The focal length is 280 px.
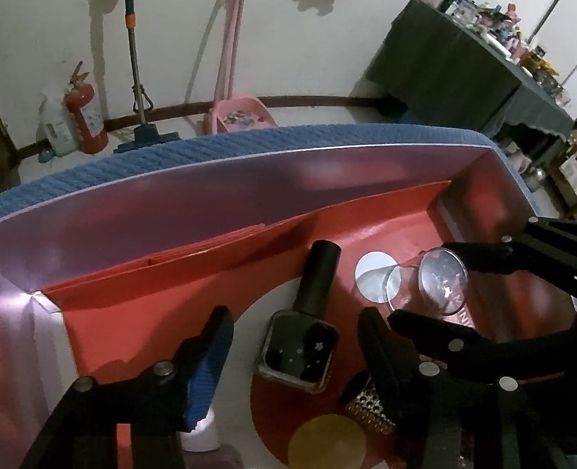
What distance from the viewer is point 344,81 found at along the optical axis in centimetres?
132.0

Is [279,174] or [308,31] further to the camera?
[308,31]

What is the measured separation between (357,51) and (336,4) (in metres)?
0.31

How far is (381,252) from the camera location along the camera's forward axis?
0.17 meters

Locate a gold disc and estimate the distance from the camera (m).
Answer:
(326, 448), 0.101 m

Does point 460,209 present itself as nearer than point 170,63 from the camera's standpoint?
Yes

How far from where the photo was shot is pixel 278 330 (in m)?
0.12

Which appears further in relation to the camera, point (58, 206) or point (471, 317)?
point (471, 317)

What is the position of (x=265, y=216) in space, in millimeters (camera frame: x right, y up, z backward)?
(-11, 9, -138)

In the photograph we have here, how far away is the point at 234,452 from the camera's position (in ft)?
0.35

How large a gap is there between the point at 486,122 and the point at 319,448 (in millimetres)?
1132

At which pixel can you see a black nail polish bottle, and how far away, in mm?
[300,342], 119 mm

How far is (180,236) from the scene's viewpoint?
0.408 feet

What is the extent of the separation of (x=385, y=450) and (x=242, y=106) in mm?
1323

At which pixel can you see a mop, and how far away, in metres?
(133, 62), 0.703 metres

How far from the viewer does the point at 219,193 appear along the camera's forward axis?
0.11m

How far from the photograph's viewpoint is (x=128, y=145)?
3.258 ft

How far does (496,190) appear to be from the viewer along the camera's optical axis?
162mm

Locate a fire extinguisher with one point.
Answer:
[86,117]

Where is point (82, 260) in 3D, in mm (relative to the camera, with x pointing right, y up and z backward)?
(-97, -11, -107)

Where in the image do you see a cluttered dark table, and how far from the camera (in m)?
(471, 53), 0.752 m

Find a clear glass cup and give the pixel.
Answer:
(430,282)

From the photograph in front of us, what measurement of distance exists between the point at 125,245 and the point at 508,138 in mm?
2334
